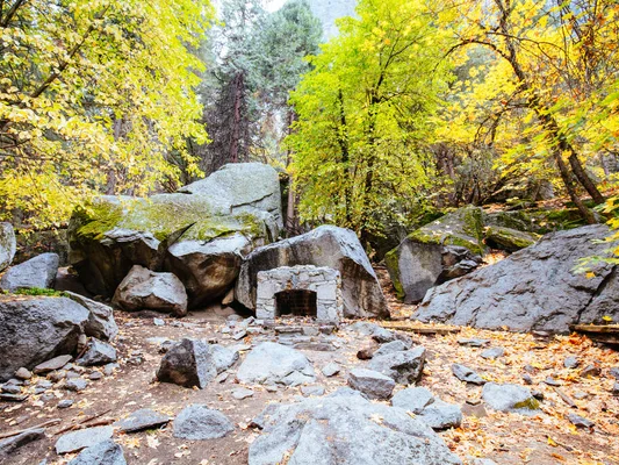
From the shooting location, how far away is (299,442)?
2.00 m

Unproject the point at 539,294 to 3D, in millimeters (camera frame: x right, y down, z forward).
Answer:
(4298, 1162, 5759)

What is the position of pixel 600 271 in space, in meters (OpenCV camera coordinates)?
(4.92, 0.66, 5.22)

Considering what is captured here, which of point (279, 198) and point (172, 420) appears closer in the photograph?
point (172, 420)

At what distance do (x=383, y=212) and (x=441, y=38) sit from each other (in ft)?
16.3

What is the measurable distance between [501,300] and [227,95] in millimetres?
12286

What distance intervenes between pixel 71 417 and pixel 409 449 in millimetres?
3217

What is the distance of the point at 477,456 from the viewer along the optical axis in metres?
2.43

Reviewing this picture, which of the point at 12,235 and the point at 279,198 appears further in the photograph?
the point at 279,198

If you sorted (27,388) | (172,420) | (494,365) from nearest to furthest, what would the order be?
(172,420) < (27,388) < (494,365)

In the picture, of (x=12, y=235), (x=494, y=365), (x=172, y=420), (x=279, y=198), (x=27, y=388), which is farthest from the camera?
(x=279, y=198)

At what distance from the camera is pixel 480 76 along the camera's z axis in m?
13.7

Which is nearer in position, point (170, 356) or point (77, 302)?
point (170, 356)

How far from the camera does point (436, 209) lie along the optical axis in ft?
35.0

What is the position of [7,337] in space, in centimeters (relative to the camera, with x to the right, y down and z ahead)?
(-372, 129, 368)

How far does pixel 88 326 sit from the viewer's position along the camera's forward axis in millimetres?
4733

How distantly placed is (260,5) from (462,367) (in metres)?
17.2

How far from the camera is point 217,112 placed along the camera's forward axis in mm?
13424

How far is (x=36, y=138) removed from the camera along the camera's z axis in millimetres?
4465

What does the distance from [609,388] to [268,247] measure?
6625mm

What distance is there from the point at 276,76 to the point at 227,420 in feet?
45.3

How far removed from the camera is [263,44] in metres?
13.7

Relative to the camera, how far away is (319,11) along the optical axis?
5107 cm
